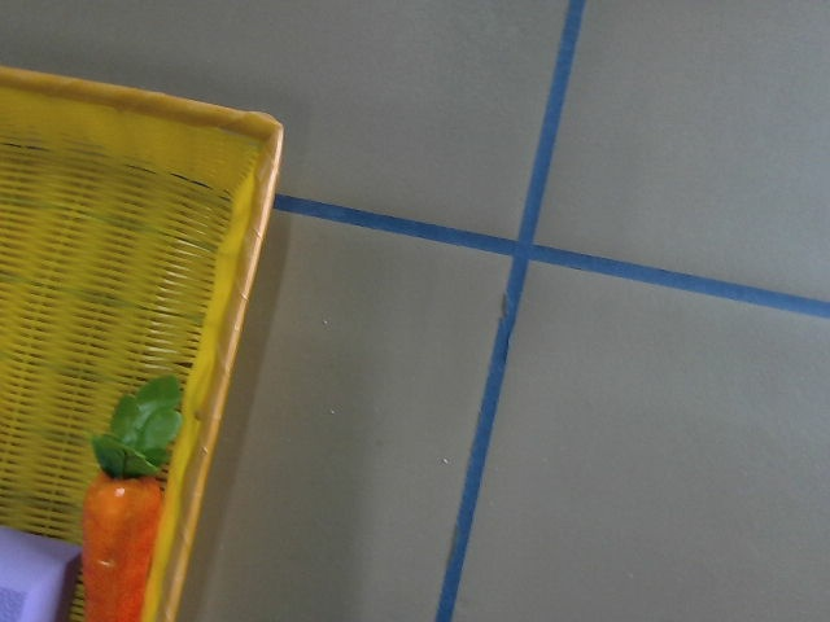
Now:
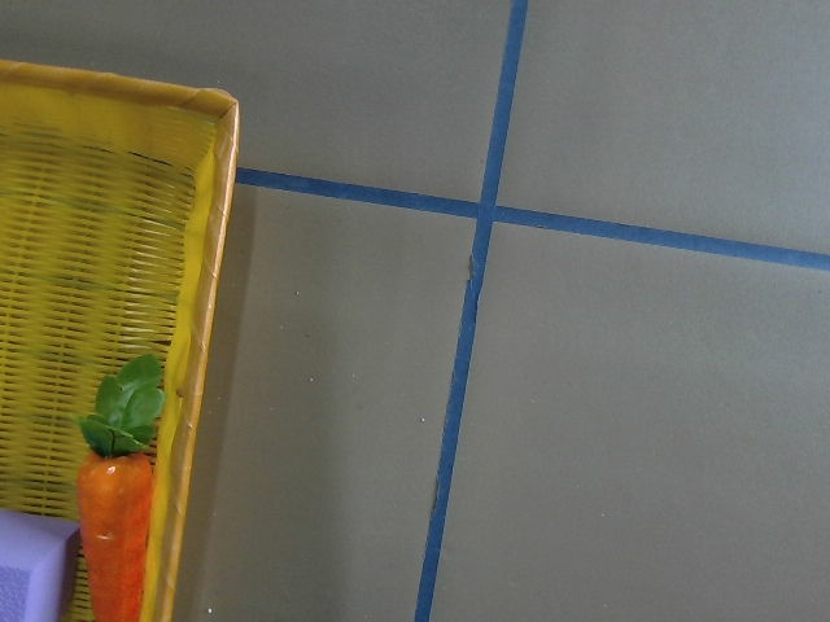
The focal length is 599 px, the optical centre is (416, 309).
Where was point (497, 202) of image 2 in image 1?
[534, 241]
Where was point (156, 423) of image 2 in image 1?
[170, 446]
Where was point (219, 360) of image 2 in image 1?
[240, 387]
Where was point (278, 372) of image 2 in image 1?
[299, 402]
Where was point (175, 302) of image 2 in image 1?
[201, 324]
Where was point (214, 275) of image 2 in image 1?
[244, 296]
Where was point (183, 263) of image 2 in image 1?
[213, 285]
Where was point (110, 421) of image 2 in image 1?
[124, 442]
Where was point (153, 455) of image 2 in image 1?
[164, 480]
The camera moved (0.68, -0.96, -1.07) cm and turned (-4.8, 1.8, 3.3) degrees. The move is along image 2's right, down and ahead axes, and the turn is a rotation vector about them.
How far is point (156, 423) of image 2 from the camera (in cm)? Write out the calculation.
In image 1: (170, 446)
Lens distortion: small
Corrected for the turn = (170, 446) rotated by (4.8, -1.8, -3.3) degrees = (159, 410)
Parallax in y = 410 - 423 = -13 px
Pixels from centre = 410 - 309 = 101 px
Depth = (focal length * move down - pixels from centre * move ahead) / parallax = (599 * (-0.96) - 101 * (-1.07)) / (-13) = (-575.04 - (-108.07)) / (-13) = -466.97 / (-13) = 35.9 cm
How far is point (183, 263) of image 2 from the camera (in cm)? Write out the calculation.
In image 1: (213, 285)
Lens distortion: small
Corrected for the turn = (213, 285) rotated by (4.8, -1.8, -3.3) degrees = (188, 246)
Parallax in y = 246 - 263 = -17 px
Pixels from centre = 246 - 309 = -63 px
Depth = (focal length * move down - pixels from centre * move ahead) / parallax = (599 * (-0.96) - (-63) * (-1.07)) / (-17) = (-575.04 - 67.41) / (-17) = -642.45 / (-17) = 37.8 cm
